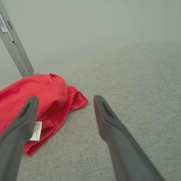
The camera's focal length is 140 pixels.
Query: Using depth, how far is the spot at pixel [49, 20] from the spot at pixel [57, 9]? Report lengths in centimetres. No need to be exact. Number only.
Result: 5
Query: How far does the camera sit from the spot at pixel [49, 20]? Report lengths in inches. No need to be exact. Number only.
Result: 23
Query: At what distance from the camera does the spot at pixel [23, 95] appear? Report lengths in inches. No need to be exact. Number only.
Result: 8
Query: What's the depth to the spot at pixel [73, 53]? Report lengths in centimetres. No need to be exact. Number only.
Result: 70
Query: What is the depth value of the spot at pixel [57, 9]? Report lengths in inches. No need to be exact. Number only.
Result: 23
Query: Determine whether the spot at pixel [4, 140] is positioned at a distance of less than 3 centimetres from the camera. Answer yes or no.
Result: No.
